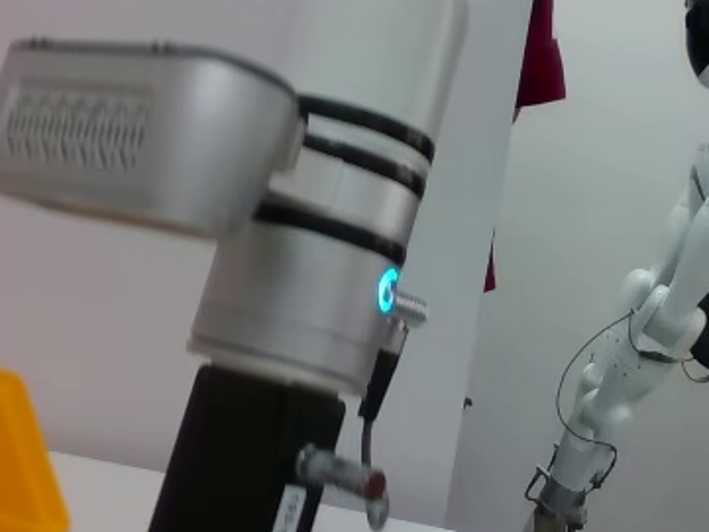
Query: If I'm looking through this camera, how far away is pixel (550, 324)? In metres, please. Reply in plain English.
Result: The distance between the lens and pixel (550, 324) is 2.50 meters.
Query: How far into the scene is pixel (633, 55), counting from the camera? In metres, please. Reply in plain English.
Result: In camera coordinates, pixel (633, 55) has a depth of 2.45 meters.
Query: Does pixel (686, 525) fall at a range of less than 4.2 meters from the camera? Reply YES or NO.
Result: YES
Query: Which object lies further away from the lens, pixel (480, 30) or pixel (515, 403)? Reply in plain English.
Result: Of pixel (480, 30) and pixel (515, 403), the one sitting further away is pixel (515, 403).
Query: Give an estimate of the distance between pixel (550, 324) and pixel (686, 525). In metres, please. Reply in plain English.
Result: The direct distance between pixel (550, 324) and pixel (686, 525) works out to 0.50 meters.
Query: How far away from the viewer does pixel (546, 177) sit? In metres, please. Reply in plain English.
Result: The camera sees pixel (546, 177) at a depth of 2.47 meters.
